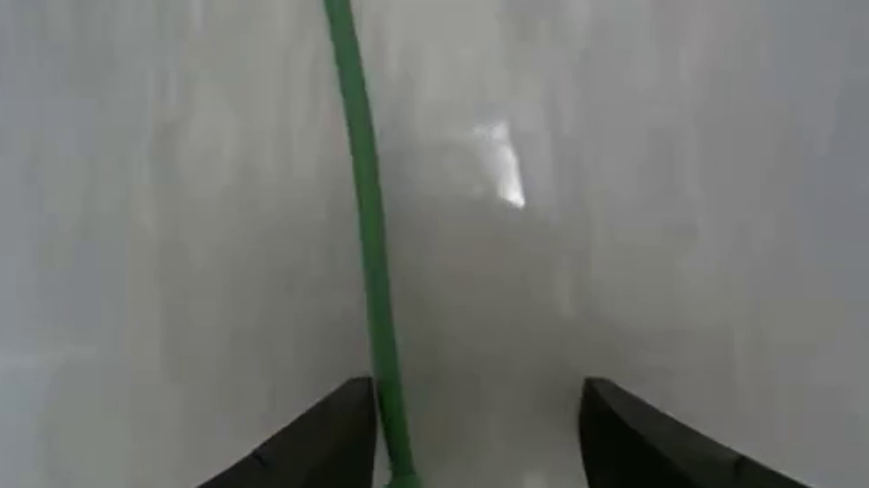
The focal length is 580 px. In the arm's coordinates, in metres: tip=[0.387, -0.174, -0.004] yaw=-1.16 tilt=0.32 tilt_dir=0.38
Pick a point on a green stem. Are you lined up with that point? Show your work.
Green stem: pixel (365, 218)
Where the gripper would land: (478, 407)
Error right in the picture: about -0.021 m
Error up in the picture: about 0.034 m
Picture right, in the arm's axes = (cos(yaw), sin(yaw)) = (cos(-1.16), sin(-1.16)) = (0.399, -0.917)
Picture up, in the arm's axes = (-sin(yaw), cos(yaw)) = (0.917, 0.399)
Move = error right * picture right + error up * picture up = -0.021 * (0.399, -0.917) + 0.034 * (0.917, 0.399) = (0.023, 0.033) m
Goal = tip + move = (0.387, -0.174) + (0.023, 0.033) = (0.410, -0.141) m
Distance to move = sqrt(0.023^2 + 0.033^2) = 0.040 m
Lined up (within 0.02 m)? 0.040 >= 0.02, so no
